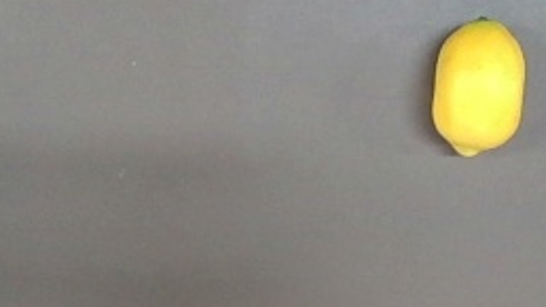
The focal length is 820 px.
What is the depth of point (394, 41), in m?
0.58
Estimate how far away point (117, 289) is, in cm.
63.2
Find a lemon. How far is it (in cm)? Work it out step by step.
Location: (481, 85)
Edges: (478, 20), (478, 155)
Apparent span = 155 − 20 = 135 px
True span ≈ 8.9 cm
Depth = focal length × true span ÷ apparent span = 820 × 8.9 ÷ 135 = 54.1 cm
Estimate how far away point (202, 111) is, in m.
0.60
